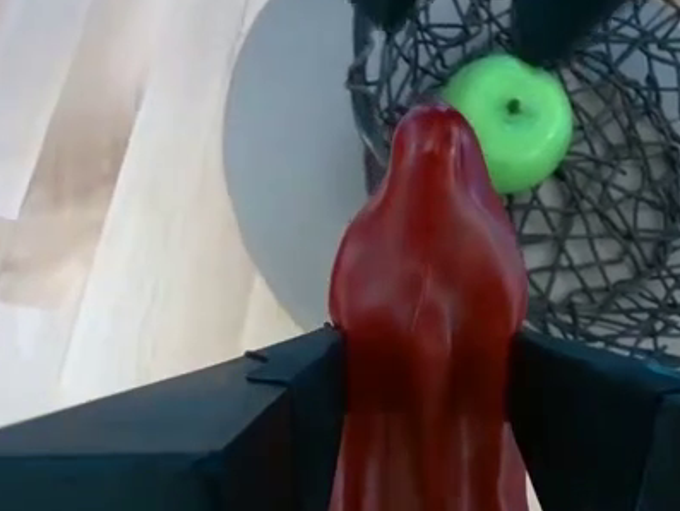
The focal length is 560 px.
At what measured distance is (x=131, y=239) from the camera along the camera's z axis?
1.132ft

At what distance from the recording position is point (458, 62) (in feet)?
1.246

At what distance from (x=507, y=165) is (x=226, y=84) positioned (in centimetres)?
19.4

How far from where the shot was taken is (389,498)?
0.099m

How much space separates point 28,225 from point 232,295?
125 millimetres

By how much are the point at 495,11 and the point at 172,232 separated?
274mm

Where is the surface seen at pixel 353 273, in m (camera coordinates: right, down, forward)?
(0.003, 0.003, 0.107)

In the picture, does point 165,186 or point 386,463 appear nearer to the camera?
point 386,463

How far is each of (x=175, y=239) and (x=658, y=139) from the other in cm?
35.1

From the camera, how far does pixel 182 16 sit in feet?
1.263

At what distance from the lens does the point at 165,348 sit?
33.2cm

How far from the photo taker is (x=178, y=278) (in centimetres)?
34.3

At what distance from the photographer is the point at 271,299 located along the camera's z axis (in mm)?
347

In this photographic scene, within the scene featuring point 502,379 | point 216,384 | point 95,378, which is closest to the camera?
point 216,384

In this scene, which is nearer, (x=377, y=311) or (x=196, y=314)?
(x=377, y=311)

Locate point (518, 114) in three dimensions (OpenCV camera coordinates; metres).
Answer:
(0.098, -0.078, 0.299)

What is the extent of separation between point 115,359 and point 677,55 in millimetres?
455

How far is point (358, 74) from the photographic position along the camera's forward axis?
29.1cm

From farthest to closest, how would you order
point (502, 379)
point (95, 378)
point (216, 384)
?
1. point (95, 378)
2. point (502, 379)
3. point (216, 384)

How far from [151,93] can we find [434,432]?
0.335m

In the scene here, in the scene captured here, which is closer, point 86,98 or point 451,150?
point 451,150

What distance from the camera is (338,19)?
400 millimetres

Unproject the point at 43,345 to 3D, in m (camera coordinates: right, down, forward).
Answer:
(-0.167, 0.051, 0.325)
